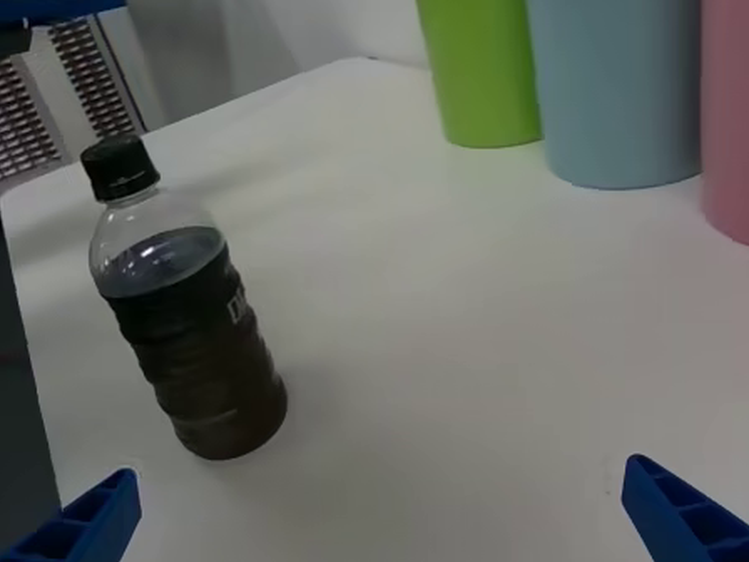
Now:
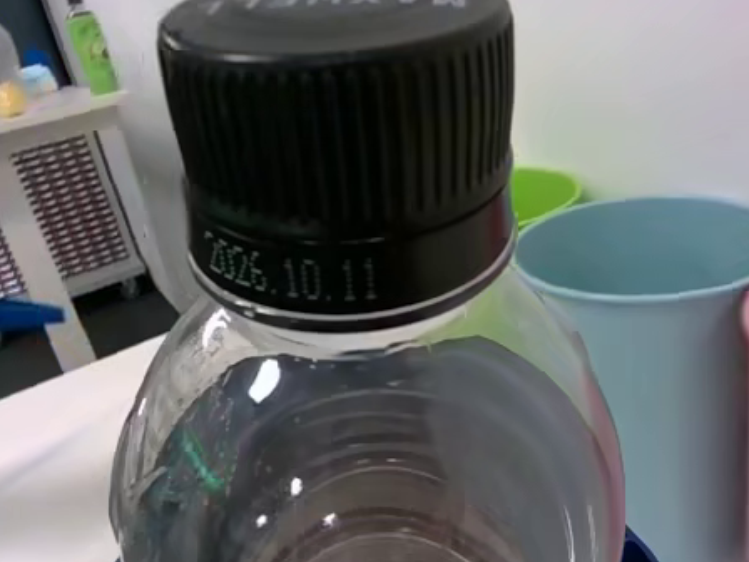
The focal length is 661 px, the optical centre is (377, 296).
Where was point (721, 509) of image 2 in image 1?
[683, 103]
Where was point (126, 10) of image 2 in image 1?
out of view
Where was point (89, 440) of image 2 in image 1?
hidden
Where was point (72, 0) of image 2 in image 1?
out of view
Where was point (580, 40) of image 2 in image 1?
out of view
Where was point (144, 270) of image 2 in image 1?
hidden
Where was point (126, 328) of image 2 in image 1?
hidden
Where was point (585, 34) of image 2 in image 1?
out of view
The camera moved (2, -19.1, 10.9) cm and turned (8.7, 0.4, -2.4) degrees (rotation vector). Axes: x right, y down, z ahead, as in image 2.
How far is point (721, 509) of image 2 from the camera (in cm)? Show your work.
Match in image 1: (683, 103)
Lens distortion: small
Corrected for the turn = (683, 103) rotated by (-8.7, -0.4, 2.4) degrees = (674, 221)
Disparity in y = 221 - 509 = -288 px
Pixels from centre = 221 - 296 = -75 px
Depth = (focal length * move down - pixels from centre * move ahead) / disparity = (661 * (-19.1) - (-75) * 10.9) / (-288) = (-12625.1 - (-817.5)) / (-288) = -11807.6 / (-288) = 41.0 cm
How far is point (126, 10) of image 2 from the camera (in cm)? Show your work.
Match in image 1: out of view, so can't triangulate
Depth ~ 168.7 cm
